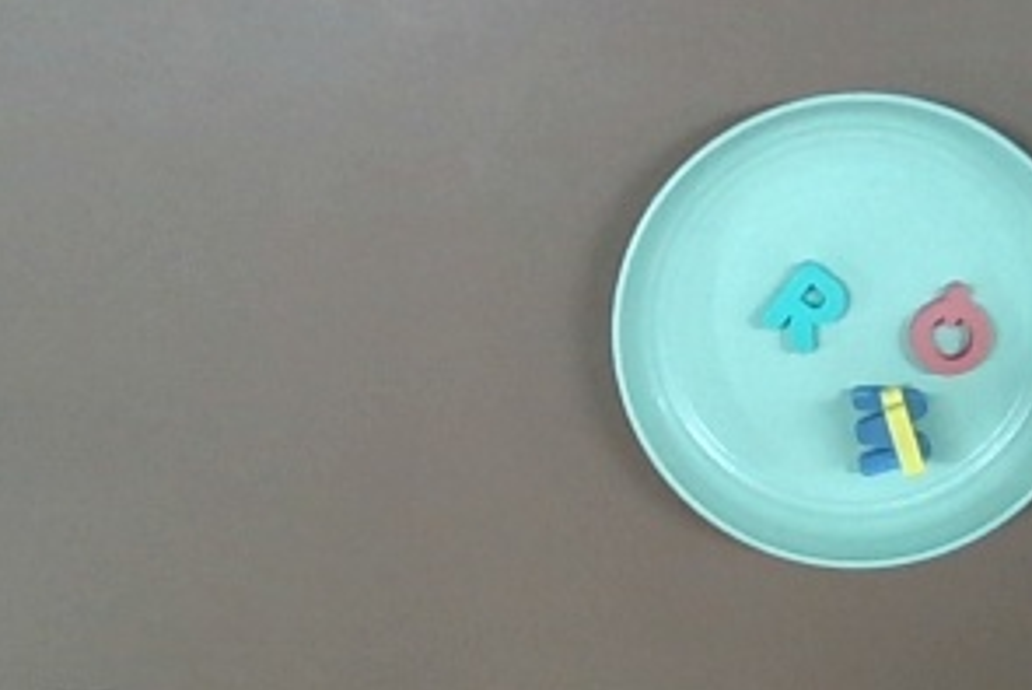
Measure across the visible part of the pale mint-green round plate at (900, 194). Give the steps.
Actual size ≈ 19.7 cm
Edges: (858, 96), (858, 565)
Size in pixels = 565 - 96 = 469 px
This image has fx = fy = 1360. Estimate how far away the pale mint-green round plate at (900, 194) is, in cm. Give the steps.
Depth = focal length × actual size / size in pixels = 1360 × 19.7 / 469 = 57.1 cm
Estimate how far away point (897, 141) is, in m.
0.56
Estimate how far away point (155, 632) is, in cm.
64.1
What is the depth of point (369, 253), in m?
0.60
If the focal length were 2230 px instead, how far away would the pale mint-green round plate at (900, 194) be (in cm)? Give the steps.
Depth = focal length × actual size / size in pixels = 2230 × 19.7 / 469 = 93.7 cm
